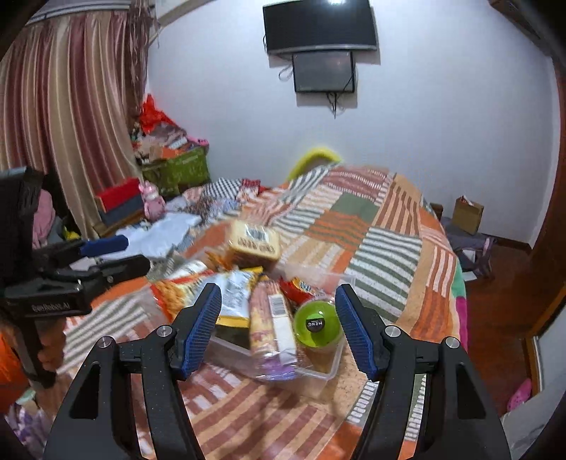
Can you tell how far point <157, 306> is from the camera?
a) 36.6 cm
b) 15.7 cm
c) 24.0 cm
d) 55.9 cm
c) 24.0 cm
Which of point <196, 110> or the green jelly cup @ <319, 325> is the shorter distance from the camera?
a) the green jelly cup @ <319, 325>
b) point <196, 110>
a) the green jelly cup @ <319, 325>
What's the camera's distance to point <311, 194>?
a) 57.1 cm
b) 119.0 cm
a) 57.1 cm
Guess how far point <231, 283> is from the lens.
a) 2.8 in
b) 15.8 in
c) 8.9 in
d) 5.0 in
c) 8.9 in
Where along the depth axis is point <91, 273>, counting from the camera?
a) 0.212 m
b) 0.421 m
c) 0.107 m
c) 0.107 m
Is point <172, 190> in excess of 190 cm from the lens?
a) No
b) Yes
a) No
